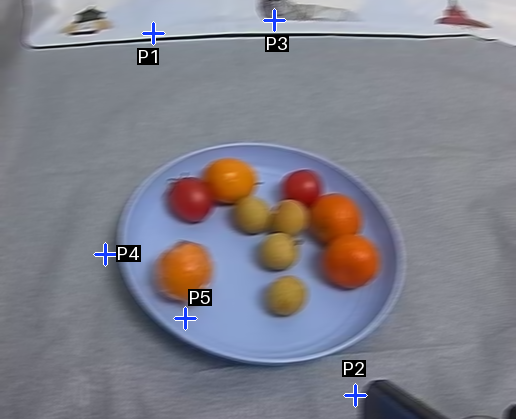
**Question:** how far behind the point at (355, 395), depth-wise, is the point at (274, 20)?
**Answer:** 0.299m

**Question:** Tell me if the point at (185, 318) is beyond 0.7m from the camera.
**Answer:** nope

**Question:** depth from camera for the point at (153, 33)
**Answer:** 0.589m

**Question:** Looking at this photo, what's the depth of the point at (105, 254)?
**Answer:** 0.377m

